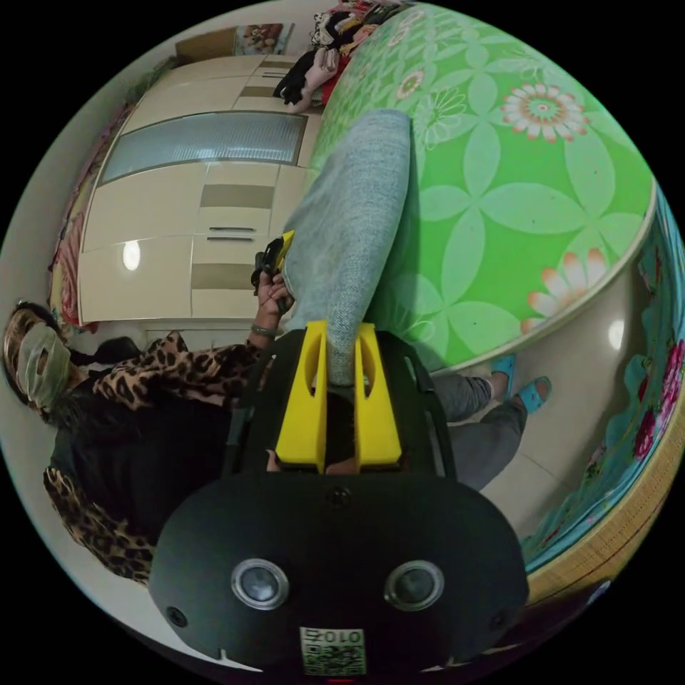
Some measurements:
Q: distance between point (284, 504) and point (255, 436)? Use centimeters.
2.9 cm.
I'm wondering how far point (401, 519) is from point (369, 434). Use centimeters.
3.1 cm.
Less than 9 cm from the camera: is that where point (284, 504) is? Write 1 for yes and 0 for no.
1
how far between point (366, 455) and point (405, 437)
Use centimeters.
1.6 cm.
What's nearer the camera in this picture, point (369, 434) or point (401, 519)?
Point (401, 519).
Find the depth of point (287, 444). Use centimeters.
6.2 cm.
At what distance from the camera does point (255, 436) appear? Use centimeters.
6.3 cm.
